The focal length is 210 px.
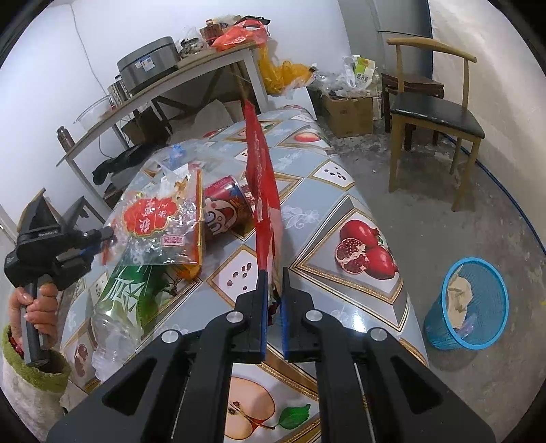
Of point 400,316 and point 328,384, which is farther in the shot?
point 400,316

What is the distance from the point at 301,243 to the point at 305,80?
1637 mm

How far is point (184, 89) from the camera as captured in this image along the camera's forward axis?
53.54 inches

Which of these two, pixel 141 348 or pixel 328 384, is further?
pixel 141 348

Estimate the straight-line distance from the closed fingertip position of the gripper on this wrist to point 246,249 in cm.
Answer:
13.2

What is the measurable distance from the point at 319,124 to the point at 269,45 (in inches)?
36.50

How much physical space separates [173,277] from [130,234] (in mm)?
84

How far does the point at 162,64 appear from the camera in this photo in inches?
22.35

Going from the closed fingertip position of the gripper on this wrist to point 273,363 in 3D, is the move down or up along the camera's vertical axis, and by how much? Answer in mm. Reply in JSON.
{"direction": "down", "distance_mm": 87}

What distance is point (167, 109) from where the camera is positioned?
1563 millimetres

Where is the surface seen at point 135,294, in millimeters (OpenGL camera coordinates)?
(-155, -80, -196)

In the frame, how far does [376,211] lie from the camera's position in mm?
825

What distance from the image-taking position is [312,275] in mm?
207

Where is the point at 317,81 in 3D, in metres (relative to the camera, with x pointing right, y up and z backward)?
(0.365, 1.115, -1.319)

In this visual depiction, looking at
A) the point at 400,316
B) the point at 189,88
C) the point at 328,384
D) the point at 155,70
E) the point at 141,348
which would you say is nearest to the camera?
the point at 328,384

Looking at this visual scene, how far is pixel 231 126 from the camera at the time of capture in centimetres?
62.5

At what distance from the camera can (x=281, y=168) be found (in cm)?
35.7

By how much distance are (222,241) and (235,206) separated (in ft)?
0.18

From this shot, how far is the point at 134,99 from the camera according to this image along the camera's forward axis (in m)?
0.57

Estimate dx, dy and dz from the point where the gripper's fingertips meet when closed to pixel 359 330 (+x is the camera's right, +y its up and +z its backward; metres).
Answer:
(0.076, -0.055, -0.025)

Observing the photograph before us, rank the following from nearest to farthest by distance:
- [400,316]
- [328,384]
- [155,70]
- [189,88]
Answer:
[328,384] → [400,316] → [155,70] → [189,88]

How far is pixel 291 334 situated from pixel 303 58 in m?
2.15

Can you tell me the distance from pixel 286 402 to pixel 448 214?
38.72 inches

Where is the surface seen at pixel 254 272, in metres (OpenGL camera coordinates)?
(-0.018, -0.053, -0.232)

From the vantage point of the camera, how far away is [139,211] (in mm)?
213

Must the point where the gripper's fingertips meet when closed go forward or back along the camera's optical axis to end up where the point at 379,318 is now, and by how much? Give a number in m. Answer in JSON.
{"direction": "forward", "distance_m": 0.026}

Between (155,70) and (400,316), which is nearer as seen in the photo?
(400,316)
